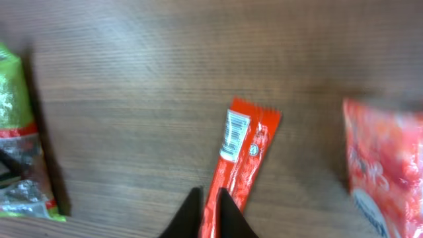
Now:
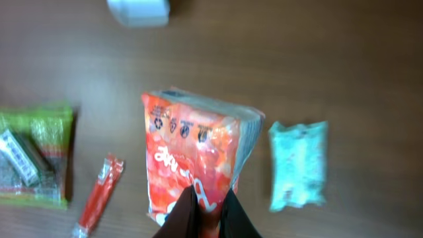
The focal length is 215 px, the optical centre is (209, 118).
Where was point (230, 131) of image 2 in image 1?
moved
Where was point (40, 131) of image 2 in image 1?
out of view
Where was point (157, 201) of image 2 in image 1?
moved
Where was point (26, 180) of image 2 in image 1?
out of view
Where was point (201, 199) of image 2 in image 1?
moved
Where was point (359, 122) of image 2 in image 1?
out of view
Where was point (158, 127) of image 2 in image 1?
moved
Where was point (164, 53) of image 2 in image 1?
out of view
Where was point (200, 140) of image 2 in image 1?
moved
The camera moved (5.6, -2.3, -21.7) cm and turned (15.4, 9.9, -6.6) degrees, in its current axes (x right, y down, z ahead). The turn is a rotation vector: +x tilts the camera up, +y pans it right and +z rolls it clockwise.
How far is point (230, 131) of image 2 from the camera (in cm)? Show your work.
Same point in image 1: it moved, so can't triangulate
Estimated depth ≈ 7.2 cm
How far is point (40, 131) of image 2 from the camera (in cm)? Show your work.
Same point in image 1: out of view, so can't triangulate
Estimated depth ≈ 36.1 cm
